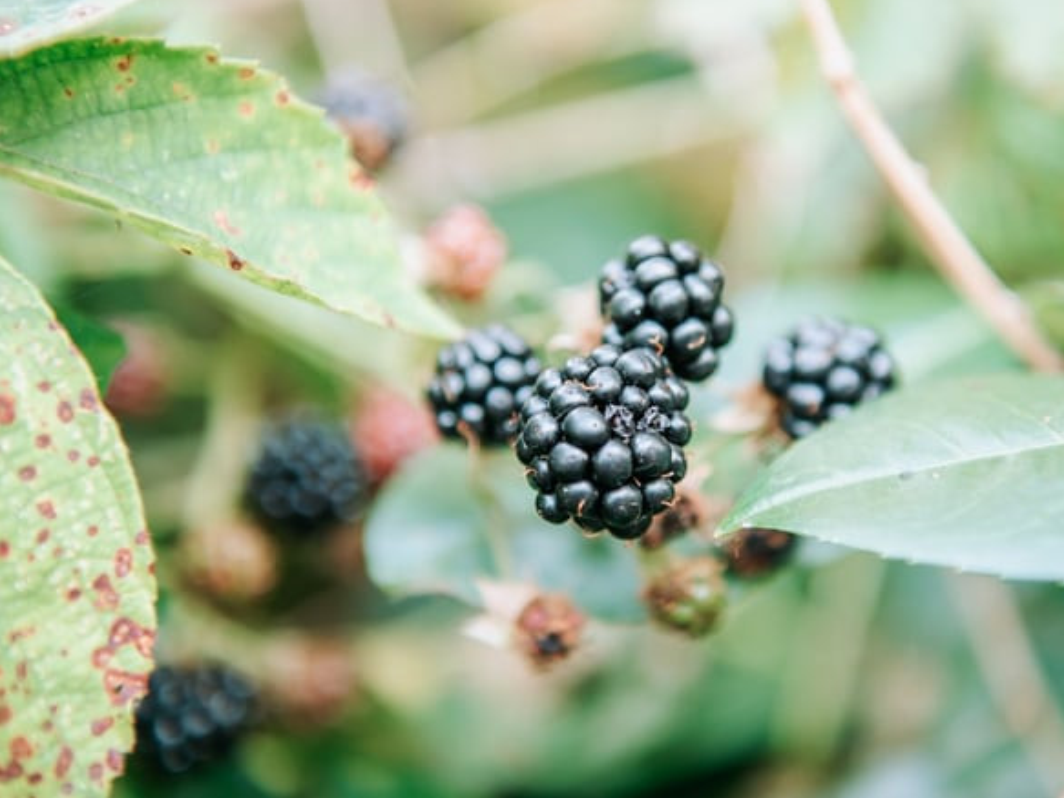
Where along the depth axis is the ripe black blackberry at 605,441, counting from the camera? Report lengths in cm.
17.2
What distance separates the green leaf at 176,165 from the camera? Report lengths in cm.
18.2
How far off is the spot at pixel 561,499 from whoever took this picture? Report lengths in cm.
17.4
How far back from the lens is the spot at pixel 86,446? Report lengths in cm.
17.5
